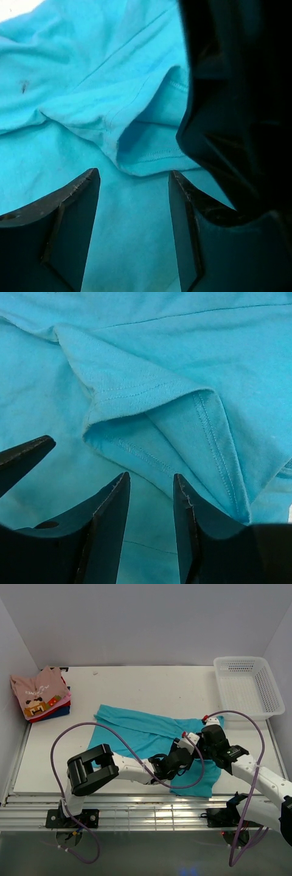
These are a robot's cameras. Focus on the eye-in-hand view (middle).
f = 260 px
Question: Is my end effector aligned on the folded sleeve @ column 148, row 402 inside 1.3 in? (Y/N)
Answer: Y

